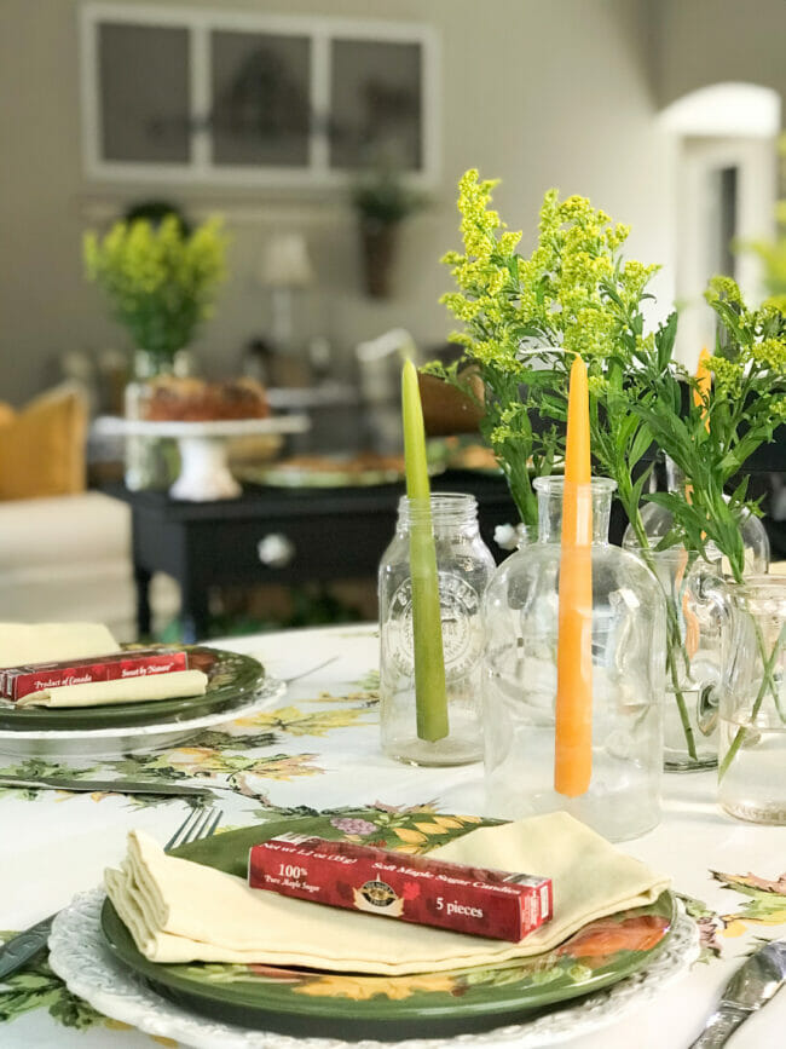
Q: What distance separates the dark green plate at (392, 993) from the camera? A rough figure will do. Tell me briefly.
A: 0.96 m from the camera.
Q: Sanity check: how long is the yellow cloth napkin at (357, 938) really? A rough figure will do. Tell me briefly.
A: Around 0.25 m, longest side.
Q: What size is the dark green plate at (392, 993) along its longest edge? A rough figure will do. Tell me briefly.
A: Maybe 0.24 m.
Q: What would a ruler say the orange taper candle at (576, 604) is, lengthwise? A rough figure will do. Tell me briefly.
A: close to 0.24 m
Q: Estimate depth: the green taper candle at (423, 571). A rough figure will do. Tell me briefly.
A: Looks like 1.36 m.
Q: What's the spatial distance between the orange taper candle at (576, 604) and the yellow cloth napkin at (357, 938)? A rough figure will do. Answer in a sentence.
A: I'd say 0.25 m.
